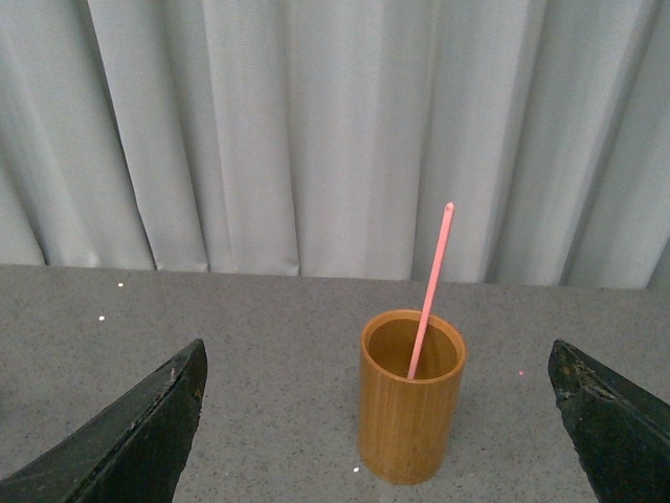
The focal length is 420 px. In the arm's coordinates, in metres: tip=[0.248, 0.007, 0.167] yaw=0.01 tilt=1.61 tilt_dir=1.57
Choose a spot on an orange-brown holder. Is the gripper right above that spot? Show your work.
Orange-brown holder: pixel (410, 409)
Going straight down, the gripper lands: below the image
Error right in the image ≈ 0.043 m
Error up in the image ≈ 0.142 m
Image right, in the arm's axes = (cos(yaw), sin(yaw)) = (cos(0.01), sin(0.01)) = (1.000, 0.010)
Image up, in the arm's axes = (-sin(yaw), cos(yaw)) = (-0.010, 1.000)
Move = error right * image right + error up * image up = 0.043 * (1.000, 0.010) + 0.142 * (-0.010, 1.000) = (0.042, 0.142) m
Target = tip + move = (0.248, 0.007) + (0.042, 0.142) = (0.290, 0.149) m
Length of the move = sqrt(0.042^2 + 0.142^2) = 0.148 m
Lined up (within 0.02 m)? 0.148 >= 0.02, so no
